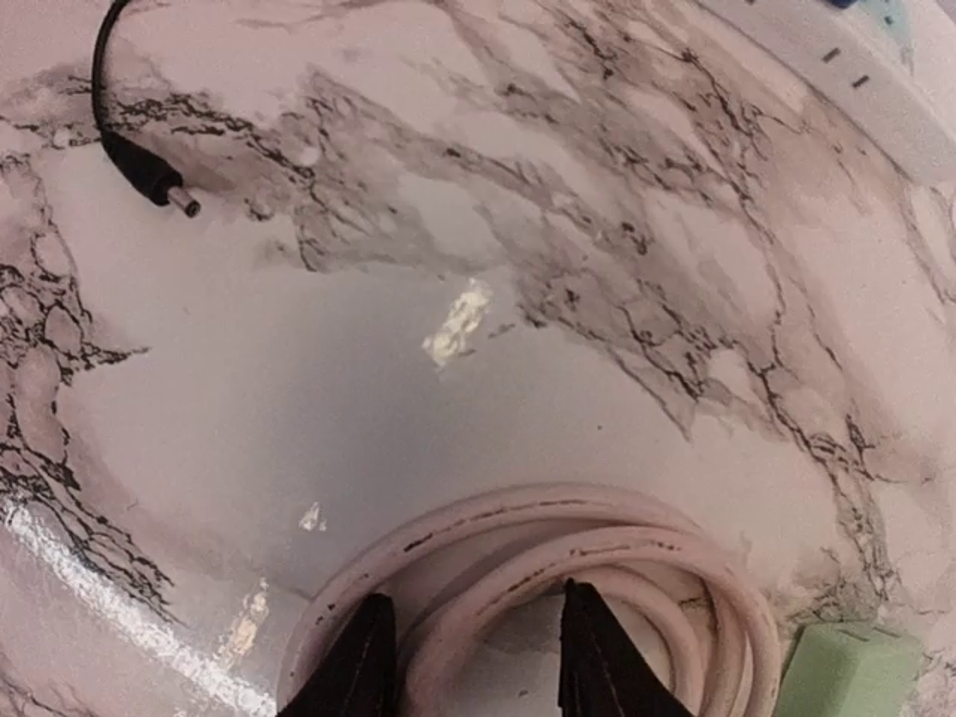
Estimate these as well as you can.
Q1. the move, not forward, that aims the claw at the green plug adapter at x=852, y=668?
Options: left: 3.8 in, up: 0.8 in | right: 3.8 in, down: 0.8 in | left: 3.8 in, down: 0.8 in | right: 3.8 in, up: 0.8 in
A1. right: 3.8 in, down: 0.8 in

